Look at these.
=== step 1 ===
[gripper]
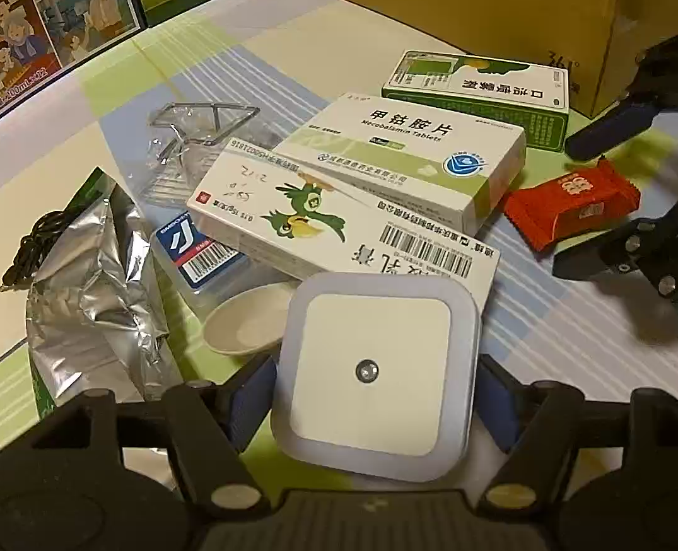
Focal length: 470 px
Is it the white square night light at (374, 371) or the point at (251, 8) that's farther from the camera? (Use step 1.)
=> The more distant is the point at (251, 8).
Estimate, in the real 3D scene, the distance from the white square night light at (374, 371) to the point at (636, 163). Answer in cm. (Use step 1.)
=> Looks like 22.1 cm.
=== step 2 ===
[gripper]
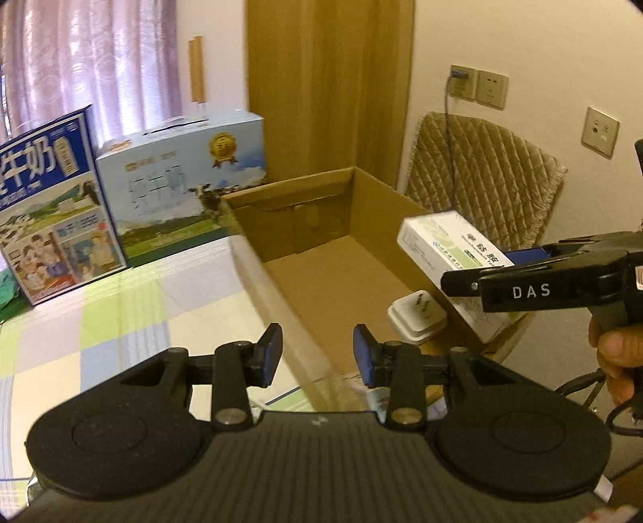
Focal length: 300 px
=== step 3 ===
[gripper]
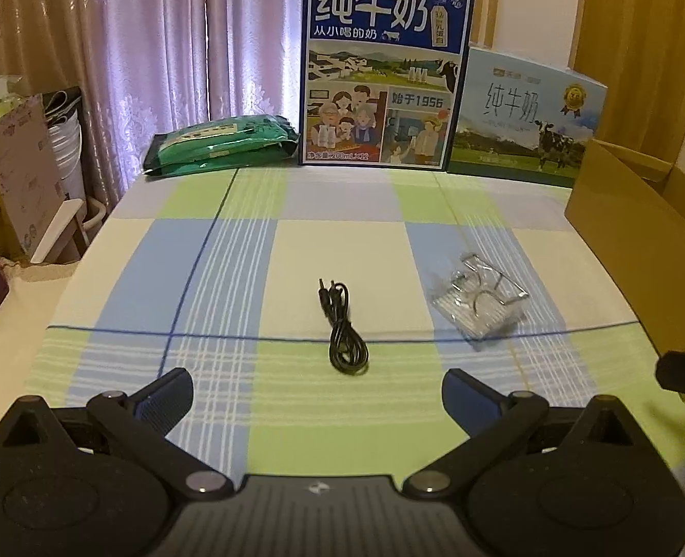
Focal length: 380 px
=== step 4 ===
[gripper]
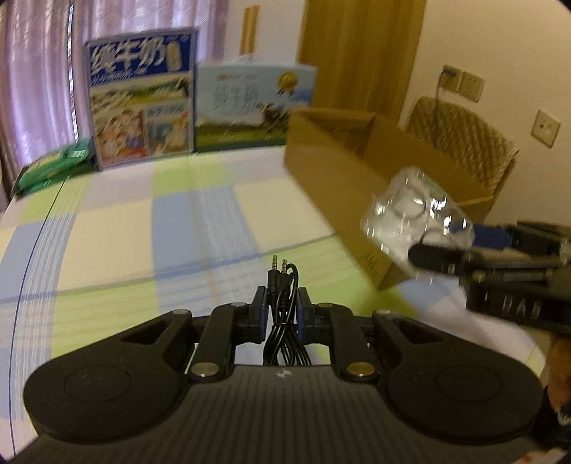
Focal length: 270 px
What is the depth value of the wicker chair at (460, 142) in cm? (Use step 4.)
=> I'd say 67.3 cm.
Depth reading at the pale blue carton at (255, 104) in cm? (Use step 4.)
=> About 52.4 cm from the camera.
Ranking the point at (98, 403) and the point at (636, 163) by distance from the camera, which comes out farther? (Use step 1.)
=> The point at (636, 163), by depth.
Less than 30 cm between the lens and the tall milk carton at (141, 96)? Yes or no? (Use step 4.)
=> No.
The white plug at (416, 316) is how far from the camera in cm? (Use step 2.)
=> Estimated at 34.0 cm.
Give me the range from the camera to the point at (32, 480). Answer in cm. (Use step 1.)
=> 5.8 cm from the camera.
